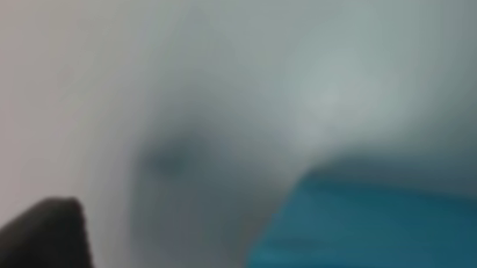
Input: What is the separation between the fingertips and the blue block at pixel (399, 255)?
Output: about 0.4 inches
